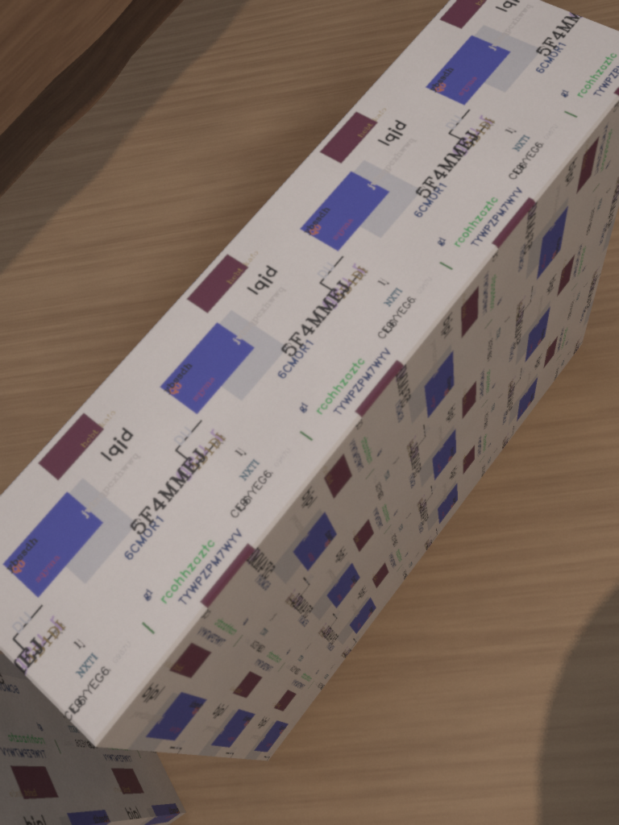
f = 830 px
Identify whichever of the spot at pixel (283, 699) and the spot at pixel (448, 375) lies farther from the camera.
The spot at pixel (283, 699).
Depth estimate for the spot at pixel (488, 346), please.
23.8cm.
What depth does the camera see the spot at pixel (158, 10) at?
33.4cm.
